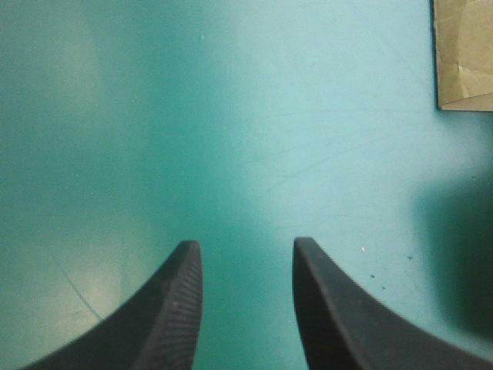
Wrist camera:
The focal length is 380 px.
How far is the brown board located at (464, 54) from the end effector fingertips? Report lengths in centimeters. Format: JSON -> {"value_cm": 24.3}
